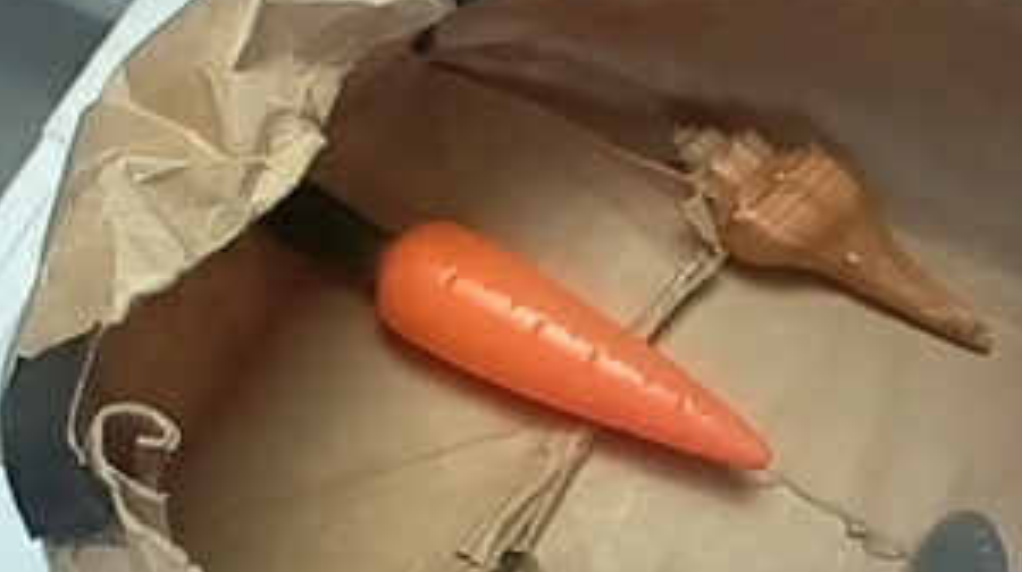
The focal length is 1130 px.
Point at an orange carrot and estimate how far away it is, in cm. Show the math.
Position in the image: (461, 297)
Opposite edges: (383, 252), (759, 467)
Size in pixels = √((759 − 383)² + (467 − 252)²) = 433 px
Real size ≈ 9.3 cm
Distance = focal length × real size ÷ size in pixels = 1130 × 9.3 ÷ 433 = 24.3 cm
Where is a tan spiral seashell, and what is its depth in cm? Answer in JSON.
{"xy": [792, 205], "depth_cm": 24.9}
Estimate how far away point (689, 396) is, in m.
0.236
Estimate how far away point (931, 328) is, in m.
0.257
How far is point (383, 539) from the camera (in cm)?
25.4
